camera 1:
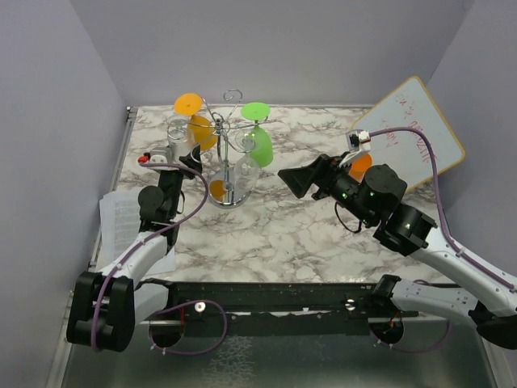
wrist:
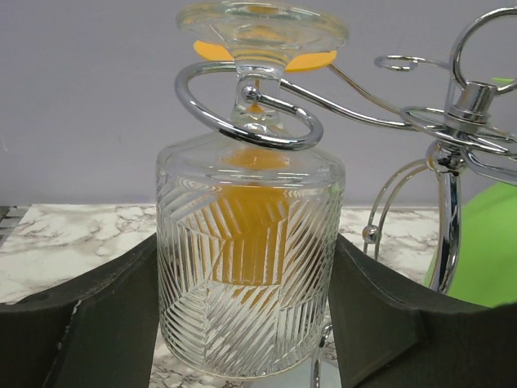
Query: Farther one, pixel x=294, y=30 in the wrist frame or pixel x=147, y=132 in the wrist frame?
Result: pixel x=147, y=132 in the wrist frame
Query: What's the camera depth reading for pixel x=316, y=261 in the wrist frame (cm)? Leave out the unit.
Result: 11.2
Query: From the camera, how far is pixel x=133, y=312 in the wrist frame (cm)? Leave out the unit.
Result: 10.1
